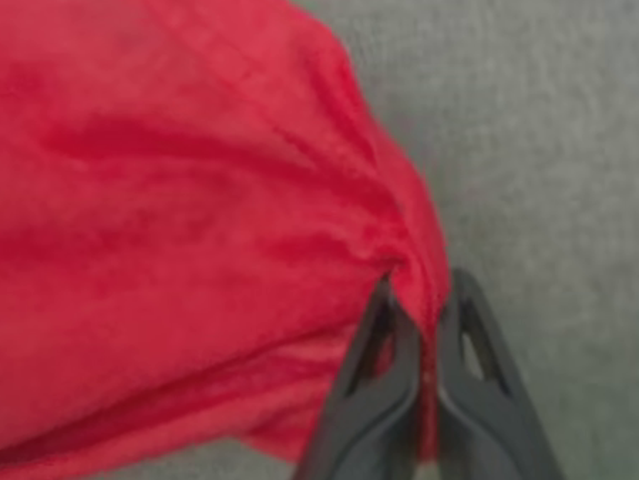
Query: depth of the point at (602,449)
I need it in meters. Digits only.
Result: 0.129
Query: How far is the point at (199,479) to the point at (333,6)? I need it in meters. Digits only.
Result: 0.111
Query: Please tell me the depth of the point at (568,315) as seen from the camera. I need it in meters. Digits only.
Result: 0.137
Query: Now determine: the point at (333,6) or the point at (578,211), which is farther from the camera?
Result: point at (333,6)
